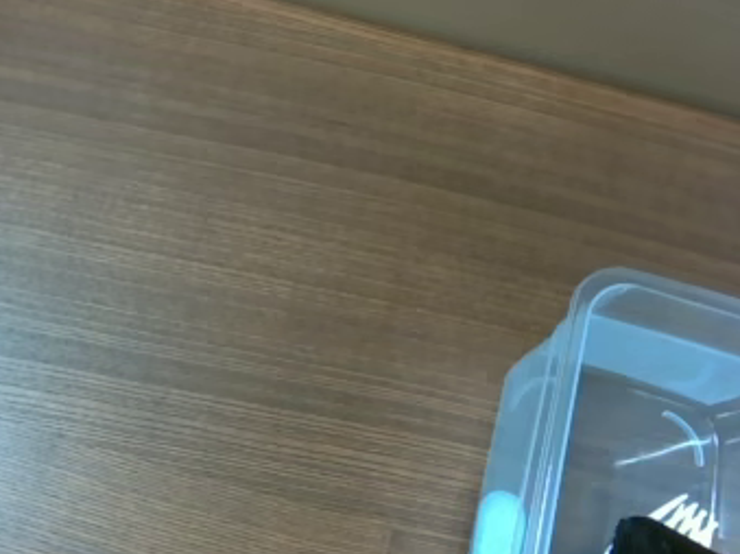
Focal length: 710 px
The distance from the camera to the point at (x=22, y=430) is 13 inches.
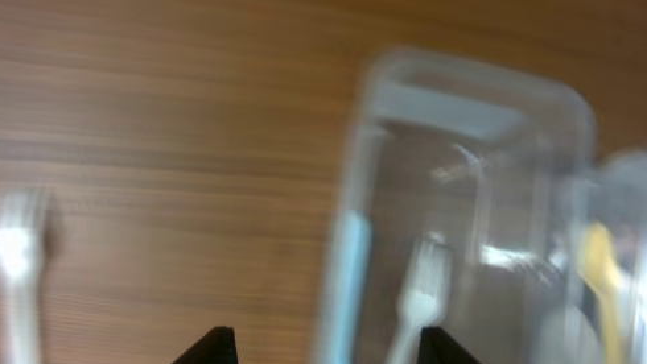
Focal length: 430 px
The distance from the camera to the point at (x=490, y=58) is 14 inches.
